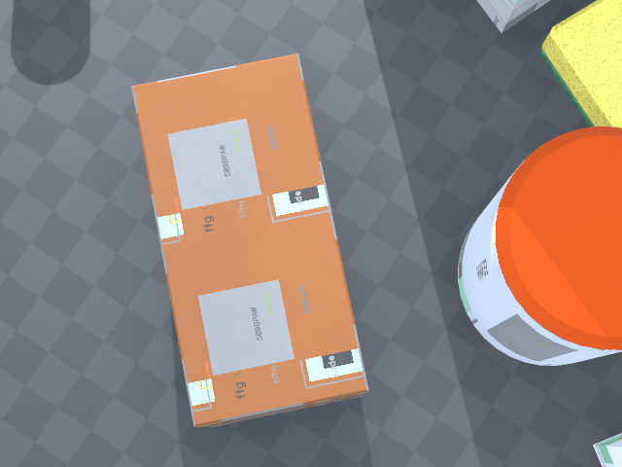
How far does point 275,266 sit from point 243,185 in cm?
3.1

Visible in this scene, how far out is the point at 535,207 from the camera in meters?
0.377

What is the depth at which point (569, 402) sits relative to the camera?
47.6 cm

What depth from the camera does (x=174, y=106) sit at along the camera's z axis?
41.5 centimetres

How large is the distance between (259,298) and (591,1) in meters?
0.211

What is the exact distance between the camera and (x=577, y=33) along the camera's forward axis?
1.552ft

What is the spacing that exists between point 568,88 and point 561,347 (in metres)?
0.141

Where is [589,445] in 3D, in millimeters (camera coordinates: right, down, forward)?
(113, 86, 473)

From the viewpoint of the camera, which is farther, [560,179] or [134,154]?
[134,154]

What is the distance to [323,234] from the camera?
407 millimetres

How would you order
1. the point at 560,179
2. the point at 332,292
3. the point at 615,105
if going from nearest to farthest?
the point at 560,179 < the point at 332,292 < the point at 615,105

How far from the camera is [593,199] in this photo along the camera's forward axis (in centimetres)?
37.8

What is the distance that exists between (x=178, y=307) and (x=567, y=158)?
141mm

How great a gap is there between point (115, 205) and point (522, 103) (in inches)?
7.02

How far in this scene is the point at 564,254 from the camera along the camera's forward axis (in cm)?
37.5

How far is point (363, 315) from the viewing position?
18.98 inches

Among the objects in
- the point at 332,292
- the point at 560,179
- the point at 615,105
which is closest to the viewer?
the point at 560,179

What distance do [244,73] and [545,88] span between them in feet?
0.487

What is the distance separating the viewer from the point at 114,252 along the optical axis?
1.597 feet

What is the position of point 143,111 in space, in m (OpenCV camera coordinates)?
(-0.060, -0.043, 0.414)

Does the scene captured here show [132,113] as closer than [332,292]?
No

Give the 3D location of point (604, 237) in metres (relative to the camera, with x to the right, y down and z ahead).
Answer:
(0.095, 0.001, 0.376)
